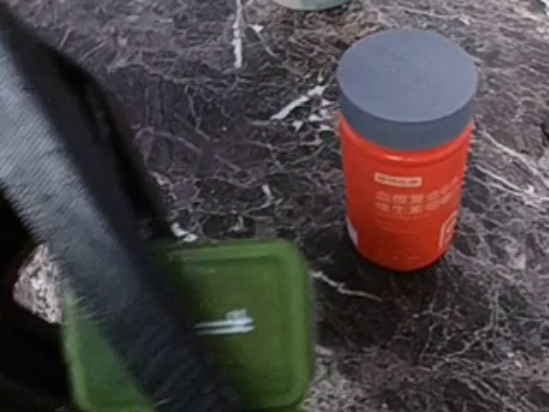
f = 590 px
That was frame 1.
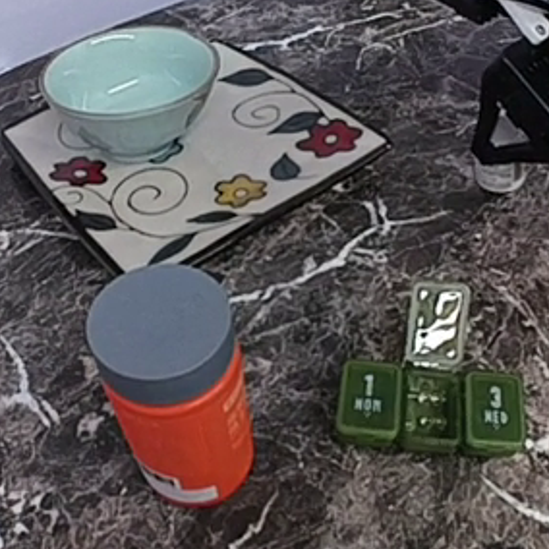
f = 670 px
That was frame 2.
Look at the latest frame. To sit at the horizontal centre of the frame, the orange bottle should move right.
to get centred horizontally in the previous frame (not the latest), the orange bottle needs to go left.
